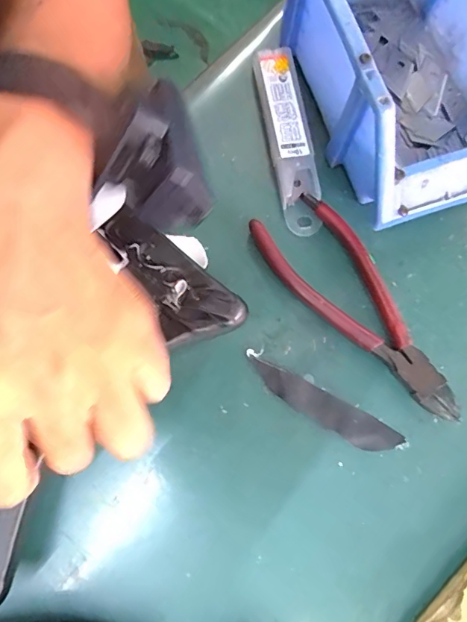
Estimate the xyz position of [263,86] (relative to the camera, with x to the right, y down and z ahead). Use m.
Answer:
(0.020, -0.148, 0.306)

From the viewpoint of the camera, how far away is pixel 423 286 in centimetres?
28.3

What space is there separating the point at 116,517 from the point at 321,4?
29.8 centimetres

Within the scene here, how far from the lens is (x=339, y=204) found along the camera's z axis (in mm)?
301

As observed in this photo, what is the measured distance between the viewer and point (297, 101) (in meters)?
0.300

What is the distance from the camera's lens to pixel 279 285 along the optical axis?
28.1cm

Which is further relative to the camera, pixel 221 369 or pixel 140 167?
pixel 221 369

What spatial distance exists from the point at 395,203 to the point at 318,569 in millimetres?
199

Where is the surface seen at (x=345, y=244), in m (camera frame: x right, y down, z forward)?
(0.067, -0.040, 0.281)

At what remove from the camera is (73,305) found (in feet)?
0.521

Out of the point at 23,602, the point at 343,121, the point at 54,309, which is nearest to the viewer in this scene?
the point at 54,309

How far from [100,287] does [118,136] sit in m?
0.068

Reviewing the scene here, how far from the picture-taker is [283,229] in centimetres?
29.2

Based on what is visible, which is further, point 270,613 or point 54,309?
point 270,613

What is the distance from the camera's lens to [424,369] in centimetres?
26.1

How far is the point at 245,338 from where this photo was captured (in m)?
0.268

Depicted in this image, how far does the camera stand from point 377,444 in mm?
257

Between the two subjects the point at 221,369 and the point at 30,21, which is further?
the point at 221,369

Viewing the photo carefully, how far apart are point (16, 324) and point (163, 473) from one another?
136 mm

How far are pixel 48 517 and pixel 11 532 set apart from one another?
0.046m

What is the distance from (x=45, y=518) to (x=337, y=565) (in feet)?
0.503

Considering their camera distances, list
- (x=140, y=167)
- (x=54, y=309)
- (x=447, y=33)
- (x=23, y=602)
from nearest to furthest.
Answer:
(x=54, y=309)
(x=140, y=167)
(x=23, y=602)
(x=447, y=33)

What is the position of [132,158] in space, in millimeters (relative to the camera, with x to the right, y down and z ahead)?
(-42, -64, 194)
